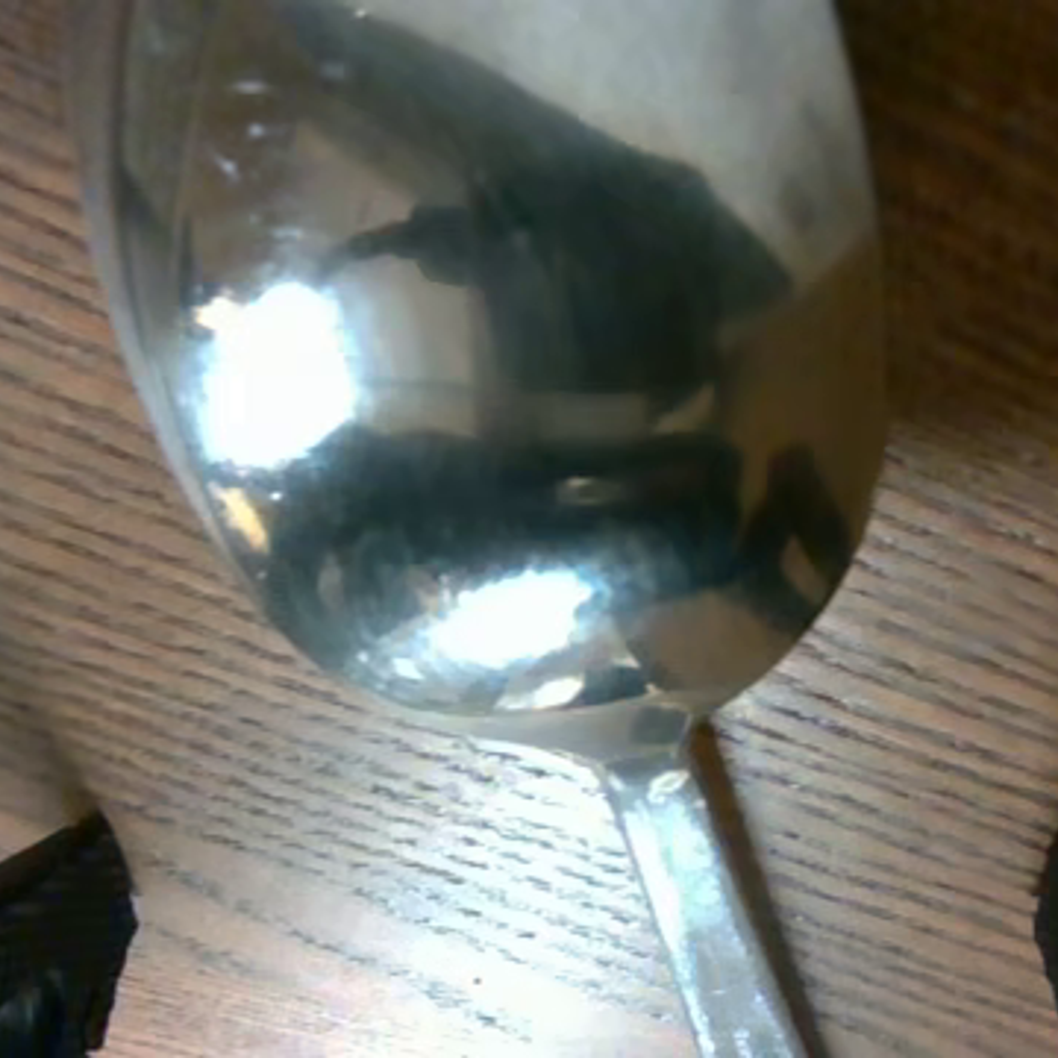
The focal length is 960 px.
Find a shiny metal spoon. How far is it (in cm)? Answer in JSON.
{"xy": [483, 218], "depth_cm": 4.8}
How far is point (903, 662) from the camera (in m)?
0.081
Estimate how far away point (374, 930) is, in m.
0.103
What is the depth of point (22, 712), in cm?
8.6
